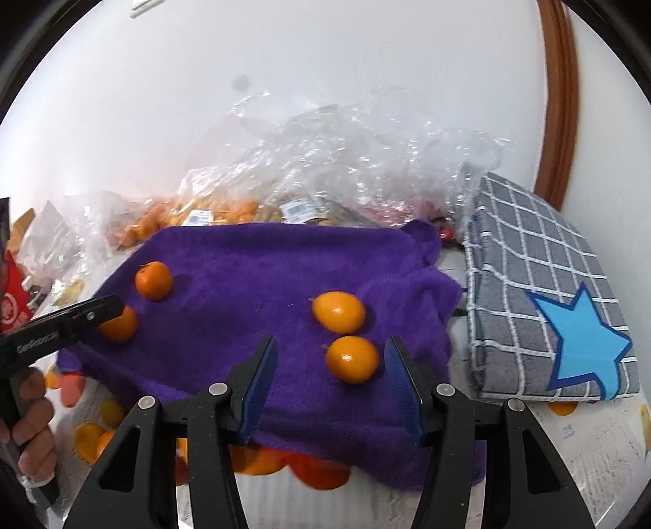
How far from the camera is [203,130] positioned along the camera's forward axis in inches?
13.40

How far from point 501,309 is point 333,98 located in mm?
366

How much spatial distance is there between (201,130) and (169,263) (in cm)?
24.9

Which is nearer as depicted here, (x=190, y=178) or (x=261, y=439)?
(x=261, y=439)

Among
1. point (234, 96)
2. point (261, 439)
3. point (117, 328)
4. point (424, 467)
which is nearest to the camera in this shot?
point (424, 467)

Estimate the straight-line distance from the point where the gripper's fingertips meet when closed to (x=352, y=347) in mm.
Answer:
31

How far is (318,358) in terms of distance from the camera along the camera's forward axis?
17.5 cm

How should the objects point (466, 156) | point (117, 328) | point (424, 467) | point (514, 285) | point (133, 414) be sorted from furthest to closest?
point (466, 156) → point (514, 285) → point (117, 328) → point (424, 467) → point (133, 414)

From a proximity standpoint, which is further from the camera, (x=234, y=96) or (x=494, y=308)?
(x=234, y=96)

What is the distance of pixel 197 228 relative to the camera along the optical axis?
0.931 ft

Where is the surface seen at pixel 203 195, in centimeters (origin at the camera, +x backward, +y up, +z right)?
(-34.7, 12.7, -19.8)

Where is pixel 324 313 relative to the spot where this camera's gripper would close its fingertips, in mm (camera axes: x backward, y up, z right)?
(-58, 8, -5)

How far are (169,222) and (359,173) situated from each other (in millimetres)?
310

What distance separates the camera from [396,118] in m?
0.218

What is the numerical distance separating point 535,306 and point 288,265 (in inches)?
10.20

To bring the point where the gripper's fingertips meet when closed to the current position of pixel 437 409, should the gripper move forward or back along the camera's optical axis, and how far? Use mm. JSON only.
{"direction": "back", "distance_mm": 60}

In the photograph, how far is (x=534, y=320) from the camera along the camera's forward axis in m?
0.167

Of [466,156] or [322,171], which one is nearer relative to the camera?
[466,156]

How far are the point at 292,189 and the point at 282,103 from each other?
0.530ft

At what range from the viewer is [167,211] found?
0.363 m

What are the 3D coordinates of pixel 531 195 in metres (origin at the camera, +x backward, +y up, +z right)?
(-0.274, 0.122, 0.305)

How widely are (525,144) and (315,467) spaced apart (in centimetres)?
58.0

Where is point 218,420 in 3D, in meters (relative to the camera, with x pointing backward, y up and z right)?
(-0.061, -0.043, -0.033)

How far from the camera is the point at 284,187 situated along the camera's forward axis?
0.326m

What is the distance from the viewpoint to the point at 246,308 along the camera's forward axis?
21.7 cm

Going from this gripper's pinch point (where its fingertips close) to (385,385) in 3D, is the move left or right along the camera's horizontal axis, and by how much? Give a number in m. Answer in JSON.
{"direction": "right", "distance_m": 0.036}

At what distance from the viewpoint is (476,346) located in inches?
6.26
